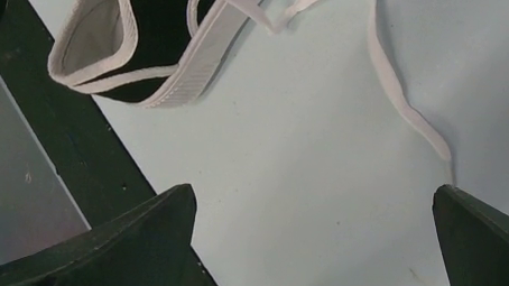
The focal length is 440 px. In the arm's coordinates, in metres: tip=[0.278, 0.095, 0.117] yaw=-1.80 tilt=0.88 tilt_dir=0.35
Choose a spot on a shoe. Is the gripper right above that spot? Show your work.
Shoe: at (146, 37)
Going straight down, the gripper lands at: (425, 143)
Error right in the image ≈ -0.140 m
Error up in the image ≈ 0.058 m
Image right, in the arm's axes = (cos(yaw), sin(yaw)) = (cos(-1.80), sin(-1.80)) = (-0.227, -0.974)
Image up, in the arm's axes = (-sin(yaw), cos(yaw)) = (0.974, -0.227)
Move = error right × image right + error up × image up = -0.140 × (-0.227, -0.974) + 0.058 × (0.974, -0.227) = (0.088, 0.123) m
Target = tip + move = (0.278, 0.095) + (0.088, 0.123) = (0.366, 0.218) m
Length of the move = √(0.088² + 0.123²) = 0.151 m
Lined up (within 0.02 m)? 0.151 ≥ 0.02, so no
